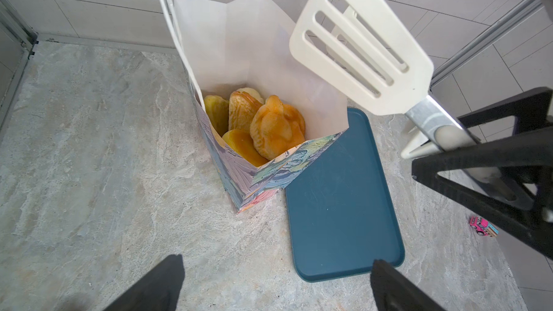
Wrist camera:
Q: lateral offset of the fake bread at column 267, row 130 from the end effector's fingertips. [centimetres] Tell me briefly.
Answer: My estimate is 1.1 centimeters left.
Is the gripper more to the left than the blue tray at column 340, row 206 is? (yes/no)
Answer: yes
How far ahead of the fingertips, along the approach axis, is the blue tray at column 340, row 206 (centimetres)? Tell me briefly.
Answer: Around 30.1 centimeters forward.
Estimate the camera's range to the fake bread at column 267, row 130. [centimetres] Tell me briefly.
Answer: Estimated at 27.5 centimeters.
